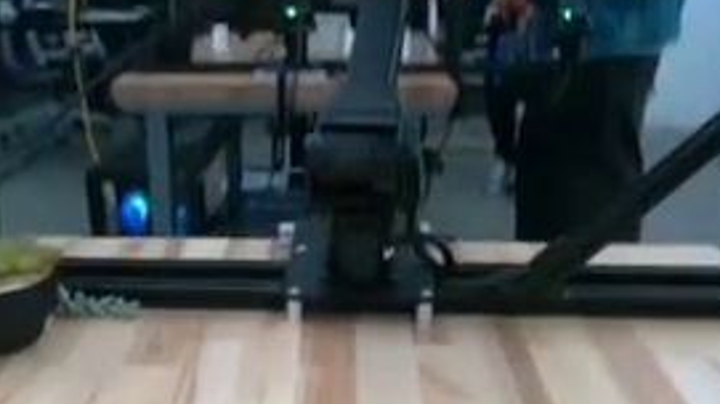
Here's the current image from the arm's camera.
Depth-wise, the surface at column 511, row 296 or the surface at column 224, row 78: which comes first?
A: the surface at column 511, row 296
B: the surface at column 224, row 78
A: the surface at column 511, row 296
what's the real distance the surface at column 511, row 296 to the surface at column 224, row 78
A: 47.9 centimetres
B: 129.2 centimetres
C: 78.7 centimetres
B: 129.2 centimetres
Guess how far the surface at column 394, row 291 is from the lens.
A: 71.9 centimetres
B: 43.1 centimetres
A: 71.9 centimetres
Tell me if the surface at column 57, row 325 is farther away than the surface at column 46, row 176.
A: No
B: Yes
A: No
